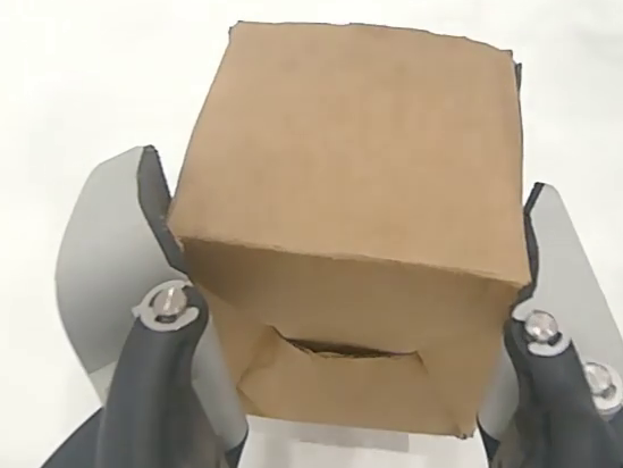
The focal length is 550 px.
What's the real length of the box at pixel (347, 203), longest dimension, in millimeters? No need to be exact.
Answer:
103
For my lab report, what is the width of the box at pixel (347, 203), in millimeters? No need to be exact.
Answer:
64
